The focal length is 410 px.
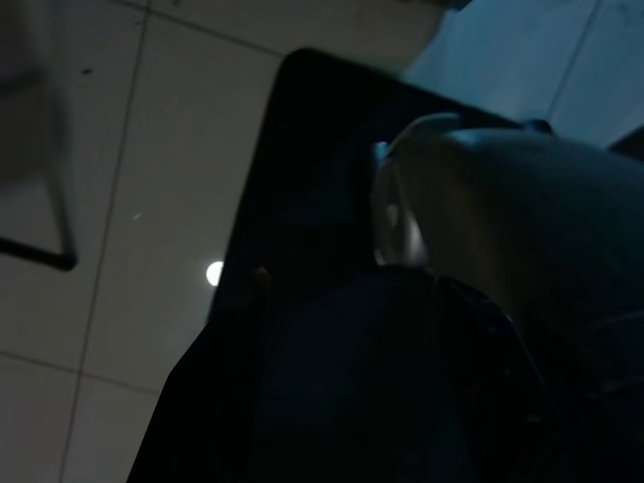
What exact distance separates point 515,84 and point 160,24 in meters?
0.465

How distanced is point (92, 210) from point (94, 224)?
0.019 metres

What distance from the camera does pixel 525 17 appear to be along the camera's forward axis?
1.723 feet

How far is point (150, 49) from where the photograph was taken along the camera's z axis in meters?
0.523

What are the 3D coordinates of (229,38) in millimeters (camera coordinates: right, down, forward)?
(-123, -255, 521)

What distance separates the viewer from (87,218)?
21.84 inches

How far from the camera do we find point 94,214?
554 mm

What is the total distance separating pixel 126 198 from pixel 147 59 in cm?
18.2

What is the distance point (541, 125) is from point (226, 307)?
58.2 centimetres

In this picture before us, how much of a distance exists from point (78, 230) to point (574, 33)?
71.0 centimetres

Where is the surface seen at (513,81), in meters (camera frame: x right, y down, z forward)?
(0.245, -0.207, 0.538)

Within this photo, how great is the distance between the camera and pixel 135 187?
0.552m

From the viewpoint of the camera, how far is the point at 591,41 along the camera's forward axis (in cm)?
53.9

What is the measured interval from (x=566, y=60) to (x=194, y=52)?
0.485 m

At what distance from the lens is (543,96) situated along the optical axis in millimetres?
546

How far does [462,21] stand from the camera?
0.520m

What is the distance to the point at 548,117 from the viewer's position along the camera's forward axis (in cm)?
55.1

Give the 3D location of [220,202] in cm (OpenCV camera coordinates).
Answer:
(-14.3, -4.8, 55.3)
